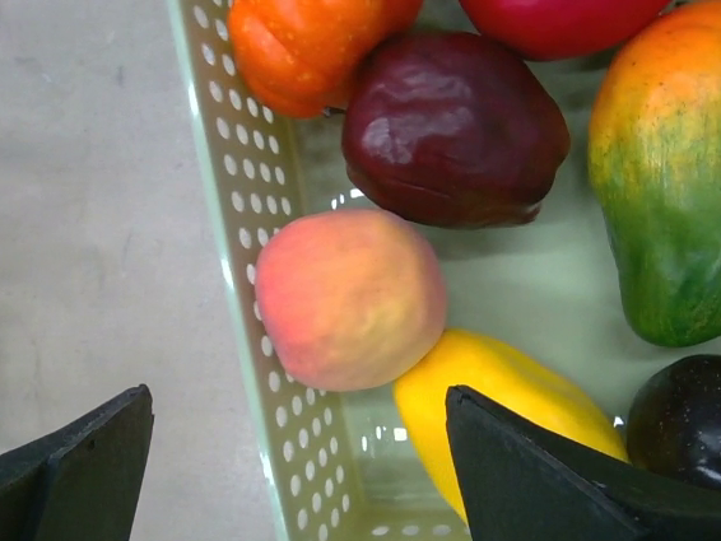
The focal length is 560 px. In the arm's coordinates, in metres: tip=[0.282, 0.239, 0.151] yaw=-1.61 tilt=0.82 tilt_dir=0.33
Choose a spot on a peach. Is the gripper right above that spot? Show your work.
Peach: at (349, 285)
Spot straight below the gripper: (361, 374)
Error right in the picture ≈ -0.001 m
Error up in the picture ≈ 0.033 m
Picture right, in the arm's axes = (cos(yaw), sin(yaw)) = (cos(-1.61), sin(-1.61)) = (-0.039, -0.999)
Picture up, in the arm's axes = (-sin(yaw), cos(yaw)) = (0.999, -0.039)
Move = error right × picture right + error up × picture up = -0.001 × (-0.039, -0.999) + 0.033 × (0.999, -0.039) = (0.033, 0.000) m
Goal = tip + move = (0.282, 0.239) + (0.033, 0.000) = (0.315, 0.239) m
Length of the move = √(0.033² + 0.000²) = 0.033 m
Lined up (within 0.02 m)? 0.033 ≥ 0.02, so no
